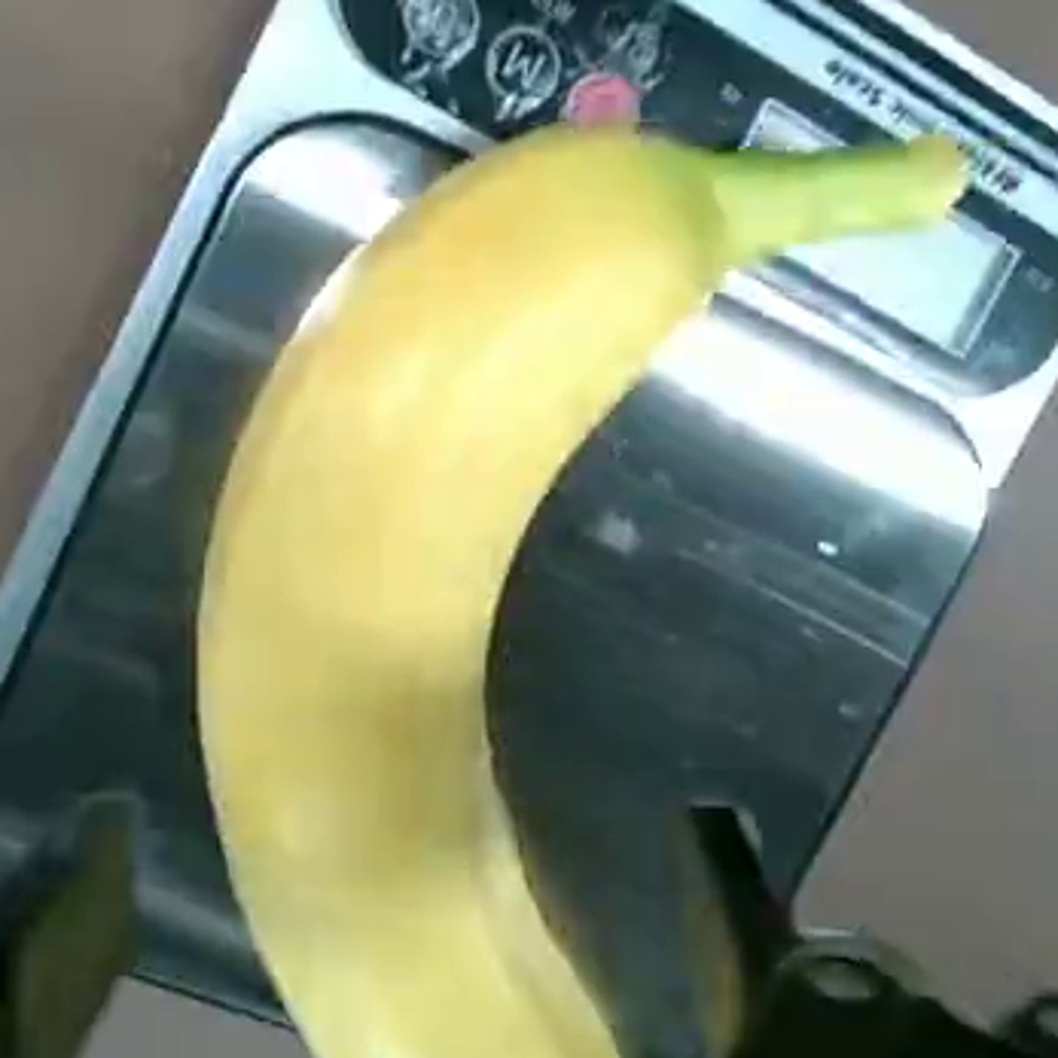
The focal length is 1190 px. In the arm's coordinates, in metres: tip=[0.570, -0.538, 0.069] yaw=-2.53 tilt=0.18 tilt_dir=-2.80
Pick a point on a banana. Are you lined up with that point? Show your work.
Banana: pixel (480, 333)
Going straight down, the gripper lands at: (407, 819)
Gap right in the picture ≈ 0.011 m
Gap up in the picture ≈ 0.066 m
Picture right, in the arm's axes = (cos(yaw), sin(yaw)) = (cos(-2.53), sin(-2.53)) = (-0.819, -0.574)
Picture up, in the arm's axes = (-sin(yaw), cos(yaw)) = (0.574, -0.819)
Move = gap right × picture right + gap up × picture up = 0.011 × (-0.819, -0.574) + 0.066 × (0.574, -0.819) = (0.029, -0.060) m
New position = tip + move = (0.570, -0.538) + (0.029, -0.060) = (0.599, -0.598) m
Length of the move = √(0.029² + (-0.060)²) = 0.067 m
Lined up (within 0.02 m)? 0.067 ≥ 0.02, so no
